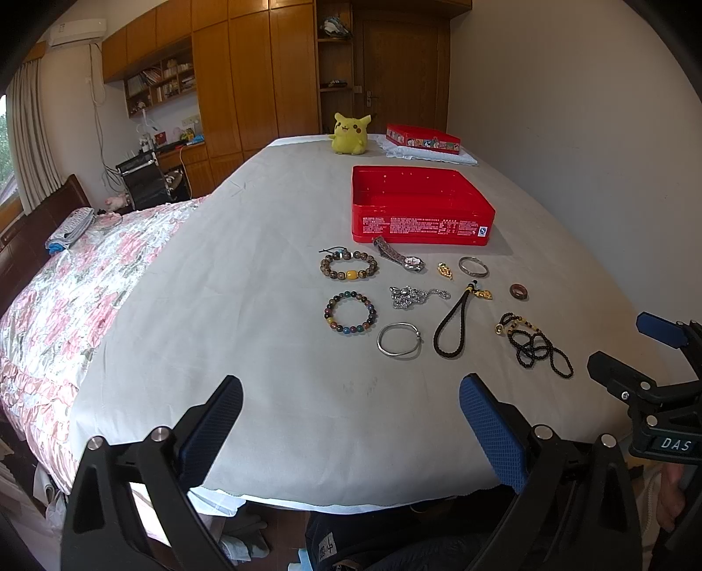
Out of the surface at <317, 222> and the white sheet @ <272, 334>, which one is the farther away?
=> surface at <317, 222>
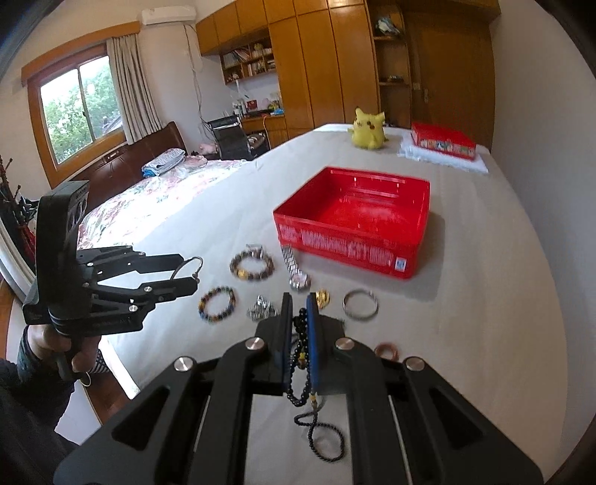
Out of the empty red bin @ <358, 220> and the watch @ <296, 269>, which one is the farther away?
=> empty red bin
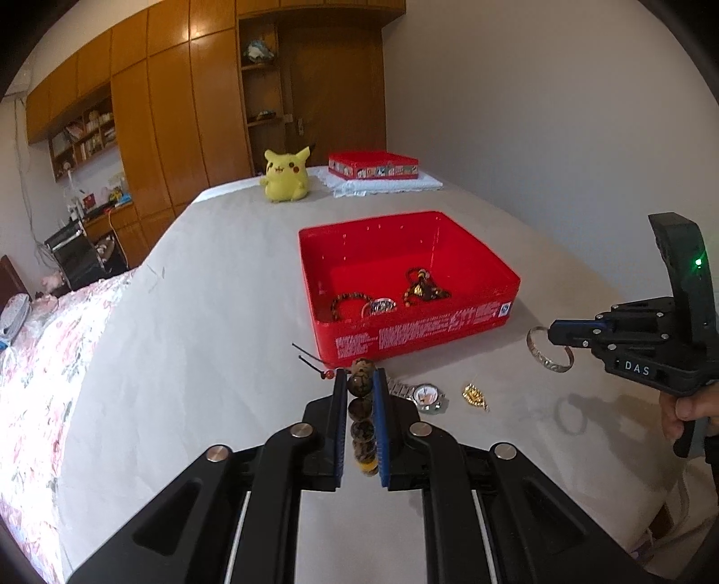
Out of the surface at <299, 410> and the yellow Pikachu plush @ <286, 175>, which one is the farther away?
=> yellow Pikachu plush @ <286, 175>
